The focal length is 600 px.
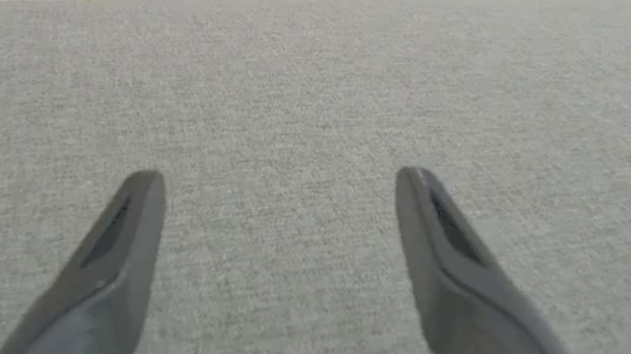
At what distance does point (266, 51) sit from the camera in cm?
22.4

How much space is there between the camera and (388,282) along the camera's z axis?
0.450 ft

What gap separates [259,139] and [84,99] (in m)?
0.057

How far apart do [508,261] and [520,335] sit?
76 millimetres

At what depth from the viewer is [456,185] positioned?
168 mm

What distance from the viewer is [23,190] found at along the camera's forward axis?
0.460 ft

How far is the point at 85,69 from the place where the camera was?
194 mm

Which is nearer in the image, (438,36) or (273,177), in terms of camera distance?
(273,177)

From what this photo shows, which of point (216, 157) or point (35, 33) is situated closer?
point (216, 157)

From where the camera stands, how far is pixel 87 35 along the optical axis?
0.719 feet

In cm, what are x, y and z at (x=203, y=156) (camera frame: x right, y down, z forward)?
(-3.1, -0.6, 16.2)

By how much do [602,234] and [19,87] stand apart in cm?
17.5

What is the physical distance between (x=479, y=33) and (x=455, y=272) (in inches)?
8.01

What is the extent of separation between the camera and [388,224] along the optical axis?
5.99 inches

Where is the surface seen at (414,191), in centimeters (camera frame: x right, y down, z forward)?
(1.6, 0.2, 10.0)

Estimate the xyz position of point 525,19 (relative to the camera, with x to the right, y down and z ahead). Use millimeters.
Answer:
(99, -76, 289)

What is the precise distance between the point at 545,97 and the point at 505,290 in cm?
15.8

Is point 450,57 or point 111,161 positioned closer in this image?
point 111,161

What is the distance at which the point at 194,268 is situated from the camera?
0.130 metres

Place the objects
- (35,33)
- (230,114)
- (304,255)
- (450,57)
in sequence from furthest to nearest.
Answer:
(450,57)
(35,33)
(230,114)
(304,255)

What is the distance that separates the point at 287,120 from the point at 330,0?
0.114 m

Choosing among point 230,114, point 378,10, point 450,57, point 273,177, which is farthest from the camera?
point 378,10

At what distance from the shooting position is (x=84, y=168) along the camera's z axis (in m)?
0.150
